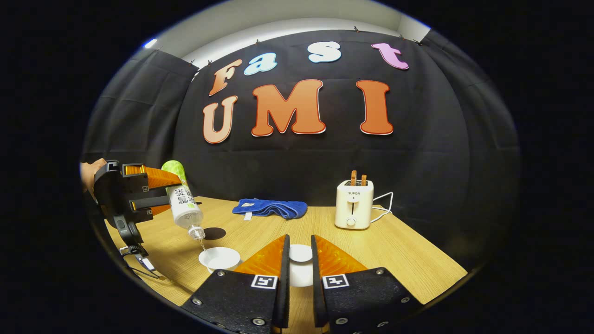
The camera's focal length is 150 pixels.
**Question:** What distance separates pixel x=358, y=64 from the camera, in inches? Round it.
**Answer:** About 20 inches.

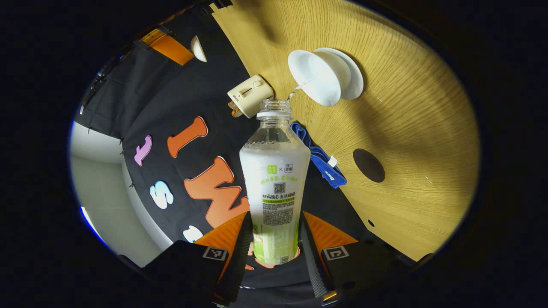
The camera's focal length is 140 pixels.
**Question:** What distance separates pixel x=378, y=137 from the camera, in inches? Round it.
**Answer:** About 6 inches.

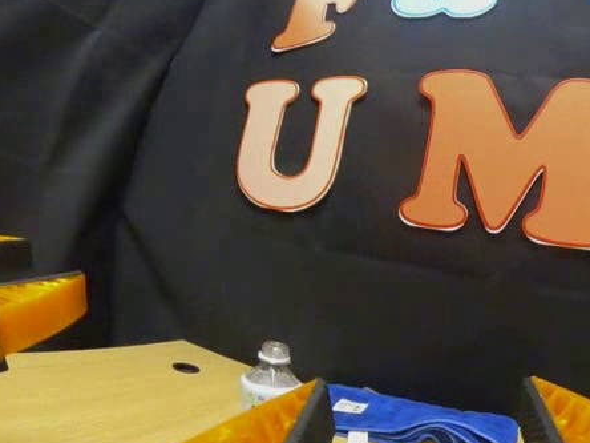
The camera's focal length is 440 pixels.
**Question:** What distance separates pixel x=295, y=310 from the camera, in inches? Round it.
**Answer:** About 32 inches.

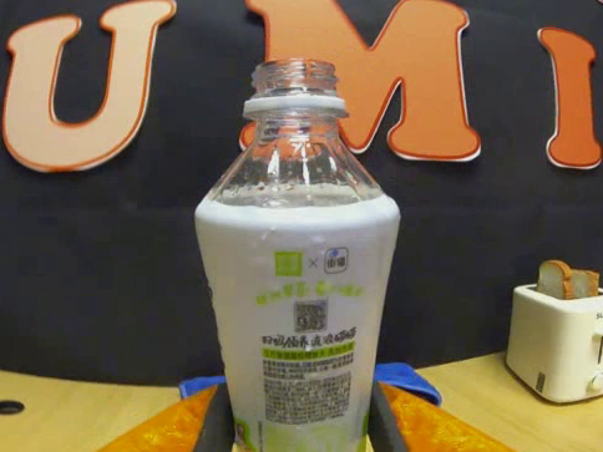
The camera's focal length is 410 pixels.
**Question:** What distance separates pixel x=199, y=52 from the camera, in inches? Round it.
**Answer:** About 20 inches.

